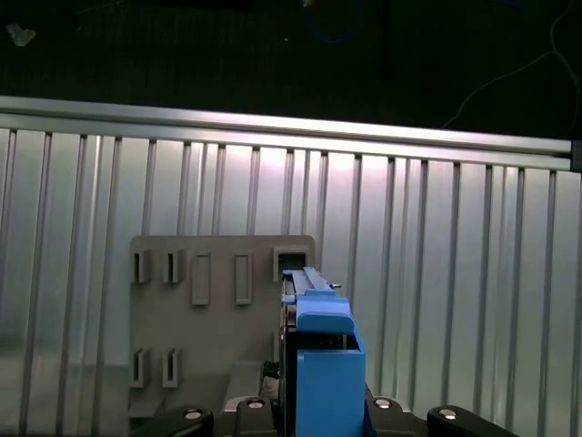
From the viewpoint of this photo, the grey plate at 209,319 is 399 millimetres away.
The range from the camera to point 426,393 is 417 millimetres.
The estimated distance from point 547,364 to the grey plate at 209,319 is 402 millimetres.
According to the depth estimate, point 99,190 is 405 millimetres from the camera.
